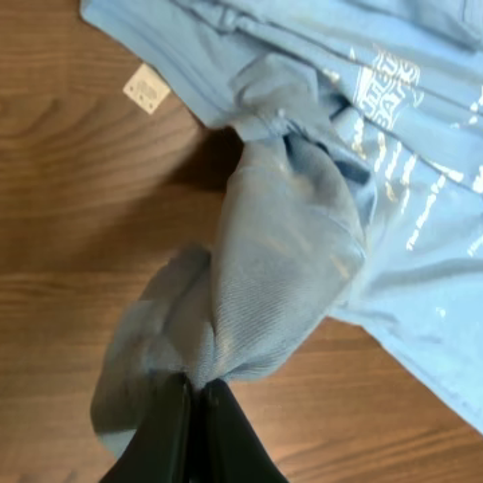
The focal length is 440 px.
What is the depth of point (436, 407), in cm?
38.5
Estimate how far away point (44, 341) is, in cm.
32.5
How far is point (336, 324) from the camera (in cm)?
35.7
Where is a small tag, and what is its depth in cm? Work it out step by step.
Position in the image: (144, 91)
Edges: (132, 77), (162, 101)
Size in the image = √((162 - 132)² + (101 - 77)²) = 38 px
Physical size ≈ 2.7 cm
Depth = focal length × physical size / size in the image = 440 × 2.7 / 38 = 31.3 cm
